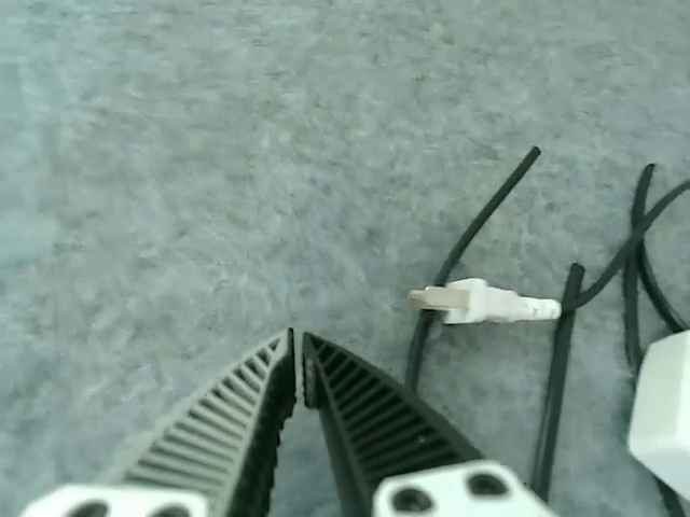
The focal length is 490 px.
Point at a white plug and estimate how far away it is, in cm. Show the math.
Location: (468, 301)
Edges: (412, 302), (540, 298)
Apparent span = sqrt((540 - 412)^2 + (302 - 298)^2) = 128 px
Actual span: about 4.6 cm
Depth = focal length * actual span / apparent span = 490 * 4.6 / 128 = 17.6 cm
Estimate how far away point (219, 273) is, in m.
0.173
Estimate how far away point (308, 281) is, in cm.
17.8
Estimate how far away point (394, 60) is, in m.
0.236
